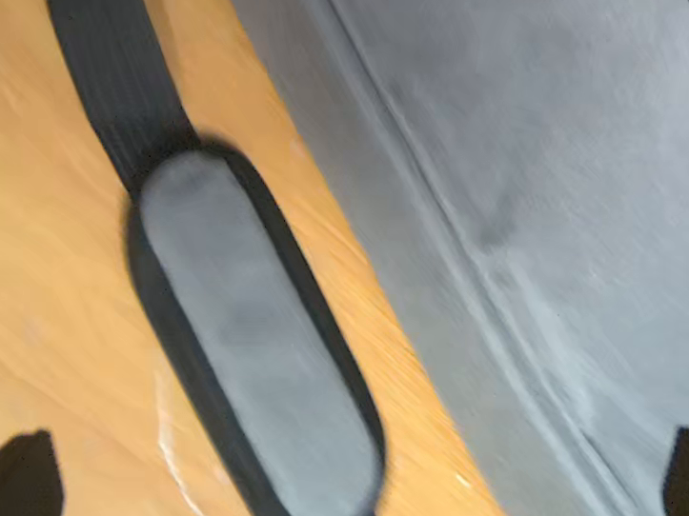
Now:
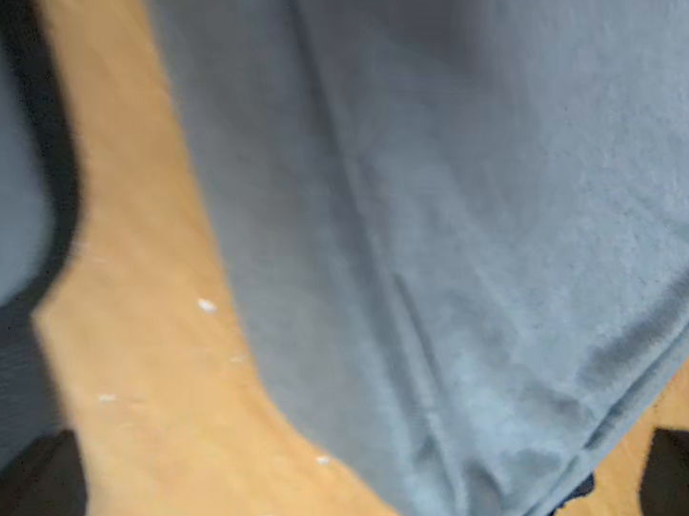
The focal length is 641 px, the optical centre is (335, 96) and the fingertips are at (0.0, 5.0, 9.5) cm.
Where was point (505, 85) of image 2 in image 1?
[611, 300]
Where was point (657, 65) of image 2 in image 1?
out of view
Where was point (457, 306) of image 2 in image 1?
[625, 442]
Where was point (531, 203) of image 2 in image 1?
[647, 360]
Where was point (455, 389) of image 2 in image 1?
[639, 496]
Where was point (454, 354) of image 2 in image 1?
[632, 473]
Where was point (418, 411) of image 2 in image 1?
[622, 515]
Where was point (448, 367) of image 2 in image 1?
[631, 482]
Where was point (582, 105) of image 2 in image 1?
[660, 289]
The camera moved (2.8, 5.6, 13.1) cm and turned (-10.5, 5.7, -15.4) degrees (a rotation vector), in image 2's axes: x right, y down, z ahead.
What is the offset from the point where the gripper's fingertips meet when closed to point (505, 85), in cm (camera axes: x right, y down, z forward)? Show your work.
Same point in image 1: (611, 300)
Lens distortion: small, but non-square pixels can throw off triangulation
Depth by eye ≈ 15.3 cm
Right of the camera = (x − centre x) × depth / focal length = (505 − 335) × 15.3 / 641 = 4.1 cm
Down from the camera = (y − centre y) × depth / focal length = (85 − 96) × 15.3 / 641 = -0.3 cm
Offset = (right, down, depth) − fingertips = (4.1, -0.3, 15.3) − (0.0, 5.0, 9.5) = (4.1, -5.3, 5.8) cm
If I closed now, would that point be between the fingertips? no
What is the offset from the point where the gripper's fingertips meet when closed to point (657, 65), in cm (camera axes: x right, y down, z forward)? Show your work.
Same point in image 1: out of view, so can't triangulate
Depth by eye ≈ 19.0 cm
Right of the camera = (x − centre x) × depth / focal length = (657 − 335) × 19.0 / 641 = 9.5 cm
Down from the camera = (y − centre y) × depth / focal length = (65 − 96) × 19.0 / 641 = -0.9 cm
Offset = (right, down, depth) − fingertips = (9.5, -0.9, 19.0) − (0.0, 5.0, 9.5) = (9.5, -5.9, 9.5) cm
If I closed now, would that point be between the fingertips? no
